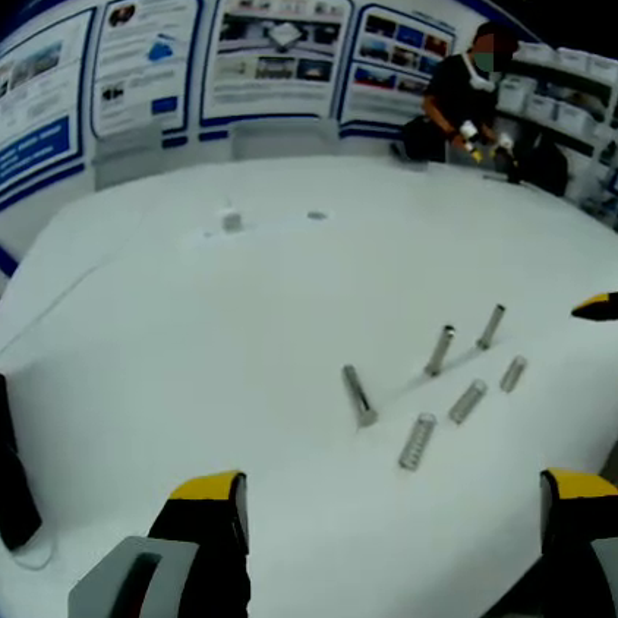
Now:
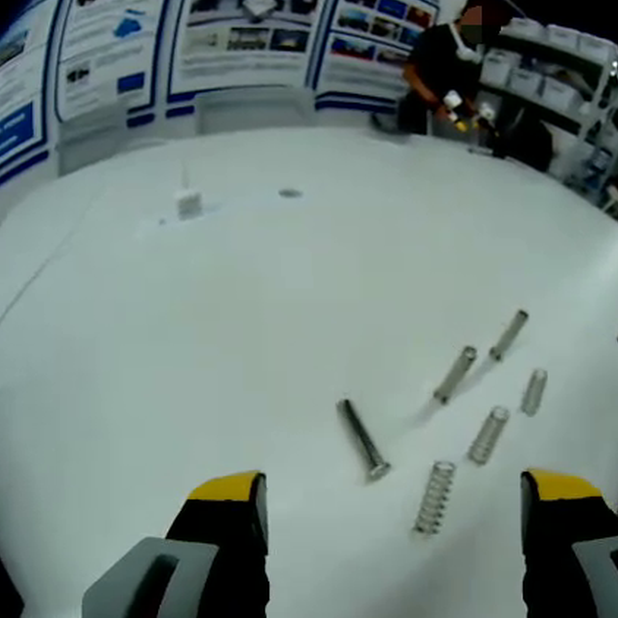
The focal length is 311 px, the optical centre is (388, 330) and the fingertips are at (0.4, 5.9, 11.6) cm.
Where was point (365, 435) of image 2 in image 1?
[362, 394]
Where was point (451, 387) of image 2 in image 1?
[438, 363]
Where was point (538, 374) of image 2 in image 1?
[518, 360]
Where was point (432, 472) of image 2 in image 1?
[416, 423]
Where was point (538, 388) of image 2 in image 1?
[516, 371]
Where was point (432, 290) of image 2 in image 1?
[432, 293]
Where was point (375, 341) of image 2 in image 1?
[379, 329]
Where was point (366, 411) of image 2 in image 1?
[365, 377]
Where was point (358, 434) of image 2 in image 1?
[355, 392]
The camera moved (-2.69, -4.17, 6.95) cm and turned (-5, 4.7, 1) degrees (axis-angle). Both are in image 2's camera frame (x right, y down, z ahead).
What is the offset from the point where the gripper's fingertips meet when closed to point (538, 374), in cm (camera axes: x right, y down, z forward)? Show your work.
Same point in image 1: (518, 360)
Lens distortion: too large to triangulate
Depth ≈ 28.6 cm
Right of the camera ≈ 15.1 cm
Down from the camera ≈ 4.4 cm
Offset = (right, down, depth) - fingertips = (15.1, 4.4, 28.6) - (0.4, 5.9, 11.6) = (14.7, -1.5, 17.0) cm
Would the fingertips close on that exact spot? no
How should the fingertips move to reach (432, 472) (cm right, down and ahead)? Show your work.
Same point in image 1: (416, 423)
Lens distortion: too large to triangulate
Depth ≈ 20.2 cm
Right of the camera ≈ 3.1 cm
Down from the camera ≈ 10.0 cm
Offset = (right, down, depth) - fingertips = (3.1, 10.0, 20.2) - (0.4, 5.9, 11.6) = (2.7, 4.1, 8.6) cm
Would the fingertips close on that exact spot? no
